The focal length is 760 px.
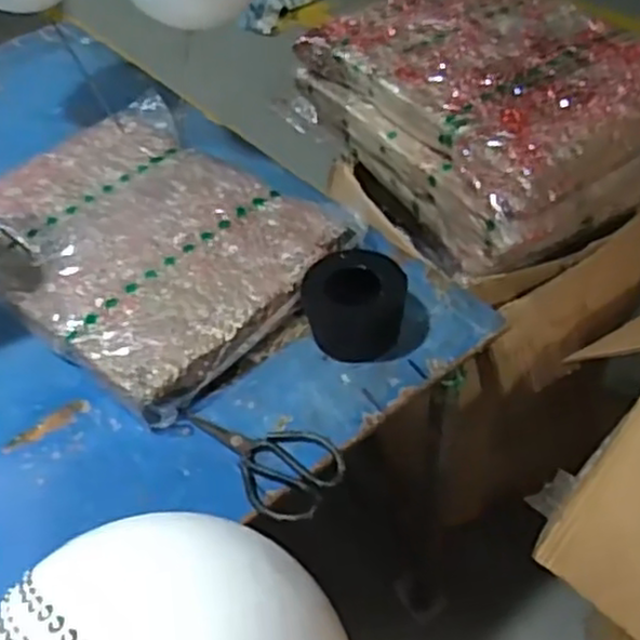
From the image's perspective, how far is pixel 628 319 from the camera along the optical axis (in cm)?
121.0

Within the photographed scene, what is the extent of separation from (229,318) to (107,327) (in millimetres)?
142

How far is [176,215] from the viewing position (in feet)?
3.342

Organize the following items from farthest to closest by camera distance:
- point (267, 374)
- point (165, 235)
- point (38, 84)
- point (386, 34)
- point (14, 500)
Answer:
point (38, 84)
point (386, 34)
point (165, 235)
point (267, 374)
point (14, 500)

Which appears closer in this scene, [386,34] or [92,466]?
[92,466]

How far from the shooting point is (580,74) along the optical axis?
3.440 feet

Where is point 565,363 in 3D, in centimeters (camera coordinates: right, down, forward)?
(35.9, 6.4, 111.8)

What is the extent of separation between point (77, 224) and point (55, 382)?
24.1 centimetres

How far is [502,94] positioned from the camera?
1036mm

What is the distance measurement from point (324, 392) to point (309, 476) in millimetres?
110

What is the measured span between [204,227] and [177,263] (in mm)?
75

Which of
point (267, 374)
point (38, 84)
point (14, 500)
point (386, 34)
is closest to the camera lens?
point (14, 500)

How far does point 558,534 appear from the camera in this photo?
842 millimetres

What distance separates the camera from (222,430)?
0.819m

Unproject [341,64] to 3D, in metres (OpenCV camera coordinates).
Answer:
(0.033, -0.399, 1.179)

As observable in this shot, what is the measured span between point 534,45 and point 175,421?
75.6cm

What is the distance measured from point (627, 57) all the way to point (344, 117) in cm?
42.6

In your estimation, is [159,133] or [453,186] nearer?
[453,186]

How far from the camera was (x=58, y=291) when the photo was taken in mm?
935

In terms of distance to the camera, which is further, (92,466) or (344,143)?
(344,143)

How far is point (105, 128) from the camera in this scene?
121.1cm

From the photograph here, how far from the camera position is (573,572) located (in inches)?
32.74

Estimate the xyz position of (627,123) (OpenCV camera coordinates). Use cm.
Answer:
(39.5, -25.2, 97.7)
